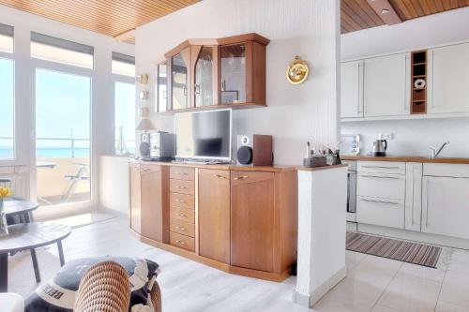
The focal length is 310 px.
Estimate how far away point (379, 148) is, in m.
3.99
